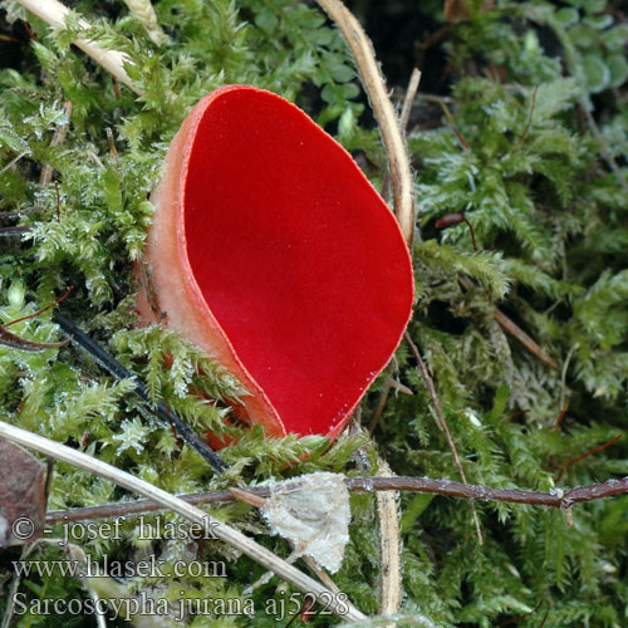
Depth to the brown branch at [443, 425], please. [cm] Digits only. 13.8
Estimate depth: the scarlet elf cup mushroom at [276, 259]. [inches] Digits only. 5.6
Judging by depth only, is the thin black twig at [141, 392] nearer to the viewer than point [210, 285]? yes
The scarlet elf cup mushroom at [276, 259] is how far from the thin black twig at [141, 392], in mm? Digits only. 27
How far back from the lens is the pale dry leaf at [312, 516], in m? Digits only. 0.116
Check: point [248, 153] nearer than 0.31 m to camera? yes
